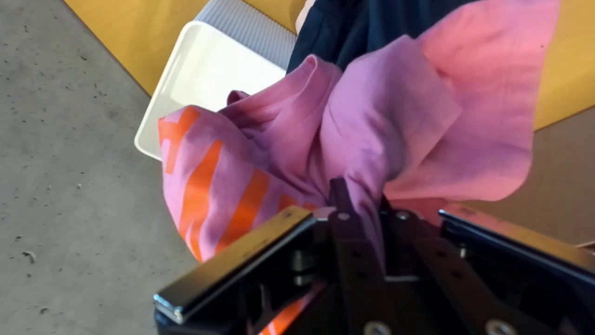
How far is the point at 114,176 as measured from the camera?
589mm

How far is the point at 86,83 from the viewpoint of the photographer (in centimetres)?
59.1

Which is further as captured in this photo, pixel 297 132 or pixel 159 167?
pixel 159 167

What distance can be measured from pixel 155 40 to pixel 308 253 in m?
0.637

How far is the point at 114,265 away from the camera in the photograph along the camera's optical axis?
1.782 feet

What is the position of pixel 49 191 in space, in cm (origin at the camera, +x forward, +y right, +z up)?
(48.4, -35.3, -3.2)

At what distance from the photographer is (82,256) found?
0.500 m

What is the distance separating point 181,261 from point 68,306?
22.7 centimetres

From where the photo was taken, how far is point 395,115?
15.7 cm

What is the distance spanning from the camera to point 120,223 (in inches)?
22.62

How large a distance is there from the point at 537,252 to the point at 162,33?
0.669 m

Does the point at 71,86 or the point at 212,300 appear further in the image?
the point at 71,86

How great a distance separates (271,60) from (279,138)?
33.2 cm

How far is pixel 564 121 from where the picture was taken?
2.250 feet

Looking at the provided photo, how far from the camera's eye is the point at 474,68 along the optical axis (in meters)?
0.164

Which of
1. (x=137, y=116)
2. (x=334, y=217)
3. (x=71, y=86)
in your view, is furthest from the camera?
(x=137, y=116)

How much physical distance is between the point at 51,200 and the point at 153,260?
200 millimetres

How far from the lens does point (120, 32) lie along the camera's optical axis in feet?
2.057

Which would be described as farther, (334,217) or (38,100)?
(38,100)

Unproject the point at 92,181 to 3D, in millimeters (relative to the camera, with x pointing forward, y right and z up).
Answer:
(549, -331, -21)

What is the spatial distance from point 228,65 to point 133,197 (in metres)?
0.299

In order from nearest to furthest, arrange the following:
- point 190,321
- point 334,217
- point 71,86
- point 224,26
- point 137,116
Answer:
1. point 190,321
2. point 334,217
3. point 224,26
4. point 71,86
5. point 137,116

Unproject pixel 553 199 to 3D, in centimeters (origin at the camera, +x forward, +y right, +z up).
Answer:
(61.5, 46.0, -5.5)
